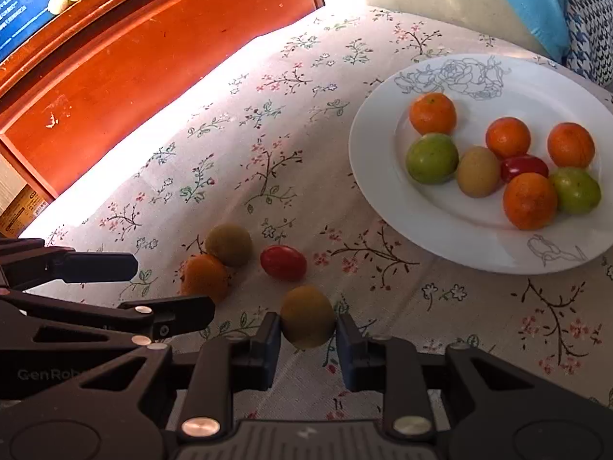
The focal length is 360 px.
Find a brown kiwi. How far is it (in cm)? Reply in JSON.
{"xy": [308, 315], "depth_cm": 14.2}
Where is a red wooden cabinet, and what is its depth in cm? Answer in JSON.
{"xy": [127, 57], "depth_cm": 33.0}
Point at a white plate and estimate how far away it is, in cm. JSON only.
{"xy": [378, 182], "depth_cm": 21.4}
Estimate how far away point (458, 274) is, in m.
0.181
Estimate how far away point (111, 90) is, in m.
0.340
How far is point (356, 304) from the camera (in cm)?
18.9
